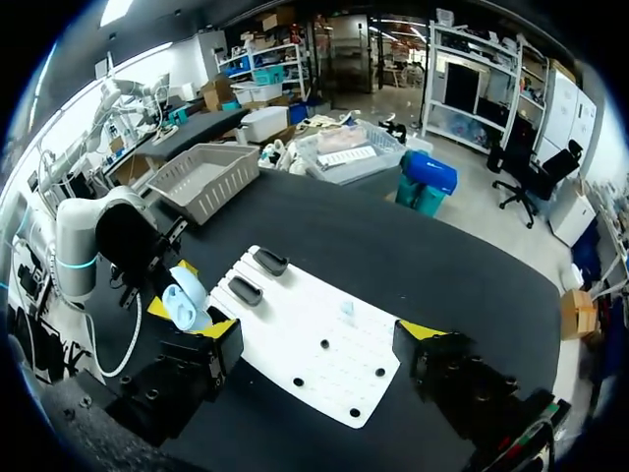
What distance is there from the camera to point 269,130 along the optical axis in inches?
60.82

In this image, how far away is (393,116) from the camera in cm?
279.8

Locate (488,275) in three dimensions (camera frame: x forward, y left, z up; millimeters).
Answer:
(283, -312, -53)

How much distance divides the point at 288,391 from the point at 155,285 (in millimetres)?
199

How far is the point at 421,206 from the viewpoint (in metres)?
1.218

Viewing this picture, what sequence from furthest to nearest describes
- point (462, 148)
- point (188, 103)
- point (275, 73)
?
point (188, 103) > point (462, 148) > point (275, 73)

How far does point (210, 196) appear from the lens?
410mm

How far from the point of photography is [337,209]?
0.410 metres

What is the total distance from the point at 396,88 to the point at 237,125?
605.9cm

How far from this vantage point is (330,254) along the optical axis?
344 mm

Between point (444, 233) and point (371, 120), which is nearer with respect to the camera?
point (444, 233)

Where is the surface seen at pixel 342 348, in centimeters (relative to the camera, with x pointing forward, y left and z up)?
(24.2, -3.1, -13.0)

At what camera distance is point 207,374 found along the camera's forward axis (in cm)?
6.0

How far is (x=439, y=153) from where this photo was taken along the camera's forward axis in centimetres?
206.8

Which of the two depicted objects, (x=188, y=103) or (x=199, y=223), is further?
(x=188, y=103)

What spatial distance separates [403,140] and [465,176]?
1.314 metres

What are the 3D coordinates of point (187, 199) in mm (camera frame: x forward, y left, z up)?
(505, 382, 139)

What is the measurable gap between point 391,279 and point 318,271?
115 millimetres

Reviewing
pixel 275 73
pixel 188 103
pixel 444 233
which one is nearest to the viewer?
pixel 444 233

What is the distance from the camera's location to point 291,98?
2766 mm

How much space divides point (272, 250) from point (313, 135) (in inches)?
35.00

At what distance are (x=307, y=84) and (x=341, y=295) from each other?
3682 mm

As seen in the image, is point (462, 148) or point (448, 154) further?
point (462, 148)
